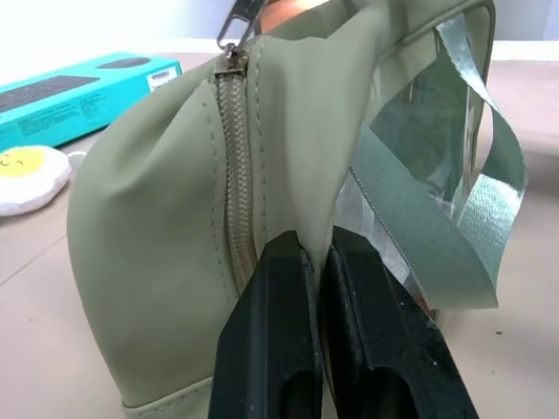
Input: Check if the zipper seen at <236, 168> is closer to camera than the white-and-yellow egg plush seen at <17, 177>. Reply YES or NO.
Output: YES
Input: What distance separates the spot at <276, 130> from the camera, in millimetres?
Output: 97 mm
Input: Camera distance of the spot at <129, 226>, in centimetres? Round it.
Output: 11 cm
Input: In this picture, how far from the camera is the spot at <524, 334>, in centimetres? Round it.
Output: 21 cm
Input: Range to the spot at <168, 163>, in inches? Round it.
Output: 4 in
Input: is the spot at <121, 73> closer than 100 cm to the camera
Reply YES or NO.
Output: YES
